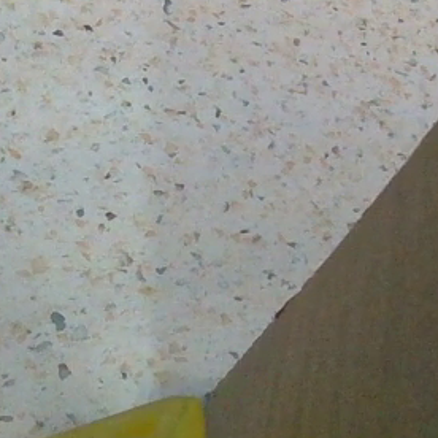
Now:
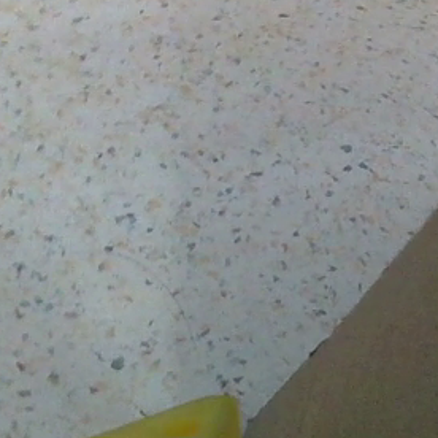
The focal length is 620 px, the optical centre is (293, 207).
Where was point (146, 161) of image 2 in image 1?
[367, 162]
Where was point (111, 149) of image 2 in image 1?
[335, 149]
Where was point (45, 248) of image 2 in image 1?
[289, 254]
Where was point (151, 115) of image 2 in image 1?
[366, 110]
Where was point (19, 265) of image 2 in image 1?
[269, 272]
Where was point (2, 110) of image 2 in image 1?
[231, 101]
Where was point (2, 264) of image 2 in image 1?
[254, 270]
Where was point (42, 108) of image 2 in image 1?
[267, 100]
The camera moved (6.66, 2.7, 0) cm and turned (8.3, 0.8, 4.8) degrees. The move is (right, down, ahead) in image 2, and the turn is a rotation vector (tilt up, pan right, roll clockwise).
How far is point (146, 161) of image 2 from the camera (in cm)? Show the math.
In image 1: (367, 162)
Lens distortion: small
Without the rotation = (367, 162) rotated by (-8.3, -0.8, -4.8) degrees = (358, 246)
Disparity in x = 358 − 146 = 212 px
Pixels from centre = 358 − 293 = 65 px
Depth = (focal length × move right − pixels from centre × move ahead) / disparity = (620 × 6.66 − 65 × 0) / 212 = (4129.2 − 0) / 212 = 4129.2 / 212 = 19.5 cm
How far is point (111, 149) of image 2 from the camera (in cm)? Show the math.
In image 1: (335, 149)
Lens distortion: small
Without the rotation = (335, 149) rotated by (-8.3, -0.8, -4.8) degrees = (325, 236)
Disparity in x = 325 − 111 = 214 px
Pixels from centre = 325 − 293 = 32 px
Depth = (focal length × move right − pixels from centre × move ahead) / disparity = (620 × 6.66 − 32 × 0) / 214 = (4129.2 − 0) / 214 = 4129.2 / 214 = 19.3 cm
